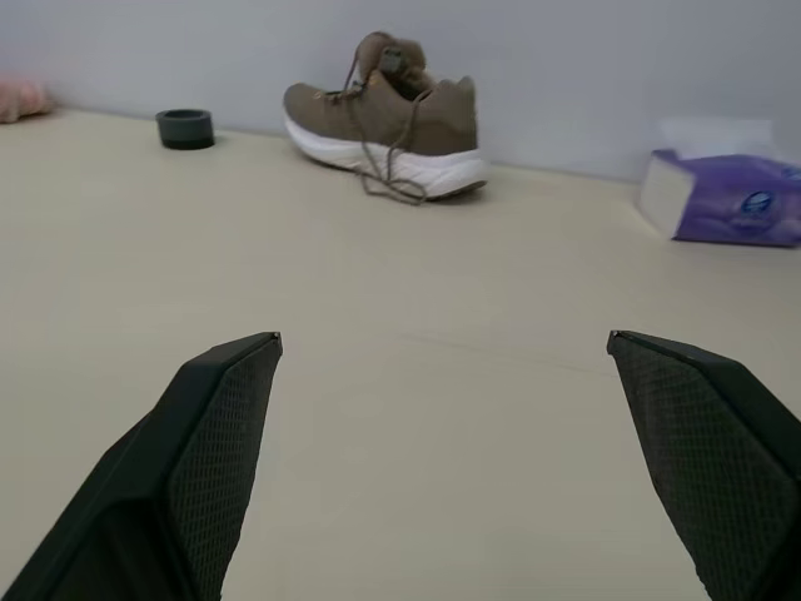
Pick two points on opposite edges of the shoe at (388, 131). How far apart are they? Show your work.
Real size ≈ 12.6 cm
Edges: (360, 177), (425, 73)
Size in pixels = √((425 − 360)² + (177 − 73)²) = 123 px
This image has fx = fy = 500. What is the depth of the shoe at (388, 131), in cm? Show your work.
Depth = focal length × real size / size in pixels = 500 × 12.6 / 123 = 51.2 cm
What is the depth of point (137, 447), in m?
0.062
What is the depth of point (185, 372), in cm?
7.6
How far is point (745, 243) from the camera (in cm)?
45.5
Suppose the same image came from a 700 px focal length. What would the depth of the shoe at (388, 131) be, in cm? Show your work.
Depth = focal length × real size / size in pixels = 700 × 12.6 / 123 = 71.7 cm
